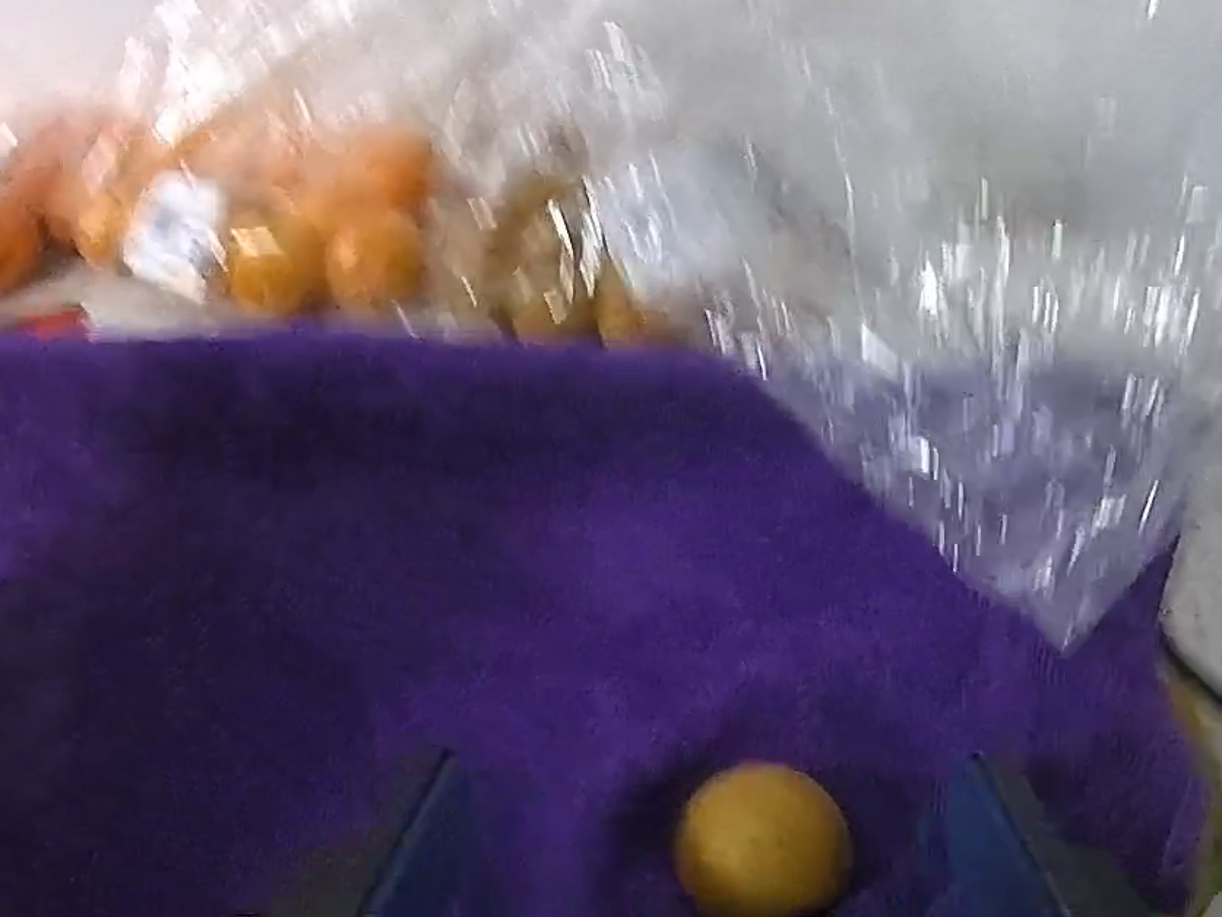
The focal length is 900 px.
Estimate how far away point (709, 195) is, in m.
0.193
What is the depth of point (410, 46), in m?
0.252
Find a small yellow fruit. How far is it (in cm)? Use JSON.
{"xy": [763, 848], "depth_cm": 12.8}
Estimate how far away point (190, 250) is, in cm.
25.2
